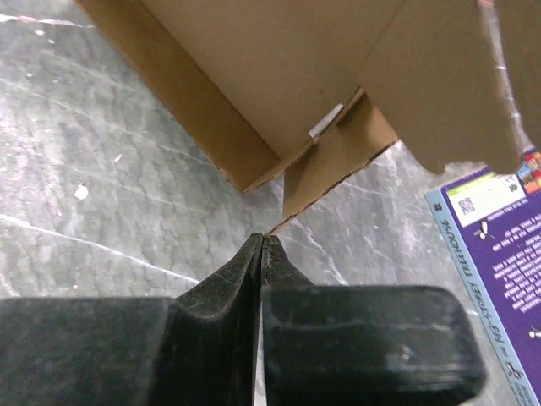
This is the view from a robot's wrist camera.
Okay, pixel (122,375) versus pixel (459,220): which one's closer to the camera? Pixel (122,375) is nearer.
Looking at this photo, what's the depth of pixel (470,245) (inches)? Estimated at 9.5 inches.
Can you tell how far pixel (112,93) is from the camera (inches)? Depth: 8.6 inches.
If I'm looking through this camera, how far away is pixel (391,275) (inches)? Maybe 9.5 inches.
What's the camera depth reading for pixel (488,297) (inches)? Depth: 9.4 inches.
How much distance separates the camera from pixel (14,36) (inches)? 8.3 inches, roughly.
